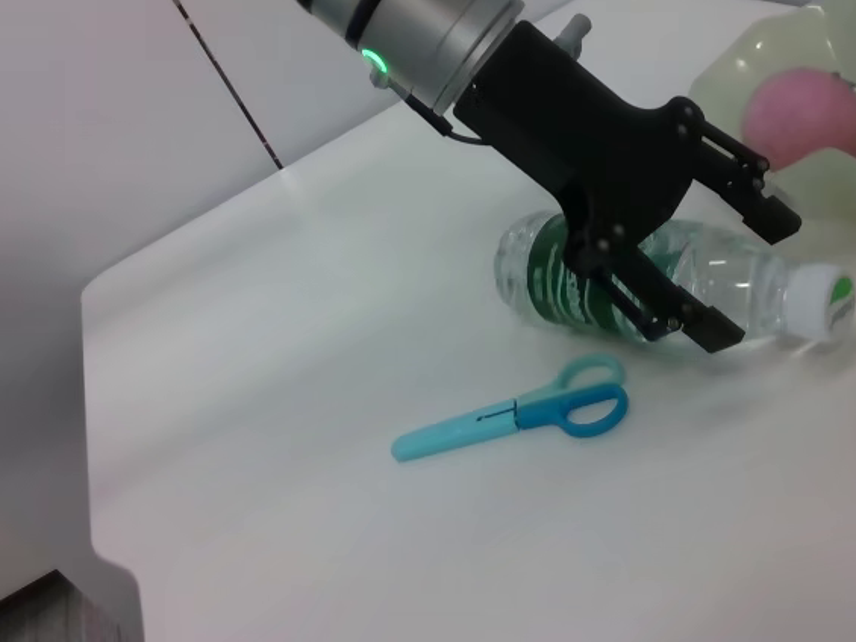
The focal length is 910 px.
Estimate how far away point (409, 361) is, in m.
0.53
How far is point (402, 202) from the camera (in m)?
0.70
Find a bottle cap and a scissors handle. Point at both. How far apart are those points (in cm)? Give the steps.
Bottle cap: at (820, 297), depth ≈ 38.7 cm
Scissors handle: at (553, 411), depth ≈ 43.6 cm
Offset in the image plane ≈ 12.2 cm
Depth offset = 43.6 − 38.7 = 4.9 cm
Total distance = √(offset in the image plane² + depth offset²) = √(12.2² + 4.9²) = 13.1 cm
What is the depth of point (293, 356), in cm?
58.1
